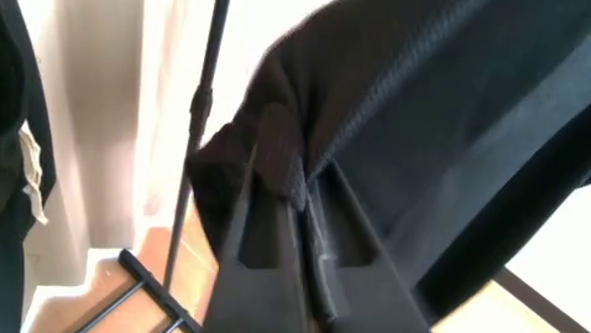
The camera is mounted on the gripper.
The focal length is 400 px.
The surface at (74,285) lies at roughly 110.2cm from the camera.
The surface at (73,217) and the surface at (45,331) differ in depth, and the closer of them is the surface at (73,217).
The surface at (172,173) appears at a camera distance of 114.4cm.
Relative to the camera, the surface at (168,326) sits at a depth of 114.6cm.
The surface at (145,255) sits 126.1cm from the camera.
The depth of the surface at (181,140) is 102.8cm.
